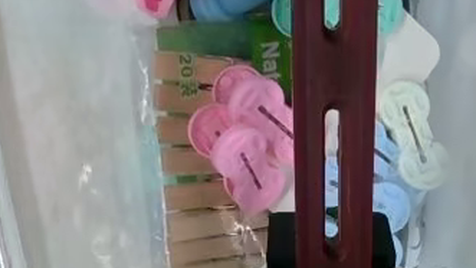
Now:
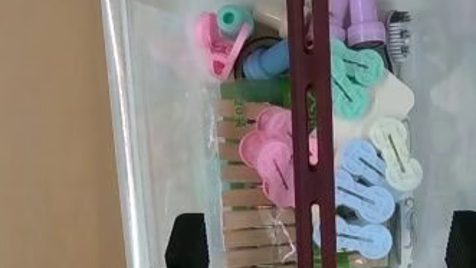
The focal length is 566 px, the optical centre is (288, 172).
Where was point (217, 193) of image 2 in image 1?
[158, 190]
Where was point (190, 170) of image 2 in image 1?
[116, 155]
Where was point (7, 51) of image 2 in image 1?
out of view
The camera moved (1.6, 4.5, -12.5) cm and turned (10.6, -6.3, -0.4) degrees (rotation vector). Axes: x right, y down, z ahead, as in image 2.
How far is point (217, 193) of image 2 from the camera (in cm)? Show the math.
Same point in image 1: (158, 190)
Lens distortion: small
With the camera's turn undone = (158, 190) rotated by (-10.6, 6.3, 0.4) degrees = (220, 295)
Disparity in y = 295 - 193 = 102 px
Pixels from centre = 295 - 172 = 123 px
Depth = (focal length * move down - pixels from centre * move ahead) / disparity = (566 * 4.5 - 123 * (-12.5)) / 102 = (2547 - (-1537.5)) / 102 = 4084.5 / 102 = 40.0 cm
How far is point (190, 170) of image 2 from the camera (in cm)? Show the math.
Same point in image 1: (116, 155)
Lens distortion: small
With the camera's turn undone = (116, 155) rotated by (-10.6, 6.3, 0.4) degrees = (180, 259)
Disparity in y = 259 - 170 = 89 px
Pixels from centre = 259 - 172 = 87 px
Depth = (focal length * move down - pixels from centre * move ahead) / disparity = (566 * 4.5 - 87 * (-12.5)) / 89 = (2547 - (-1087.5)) / 89 = 3634.5 / 89 = 40.8 cm
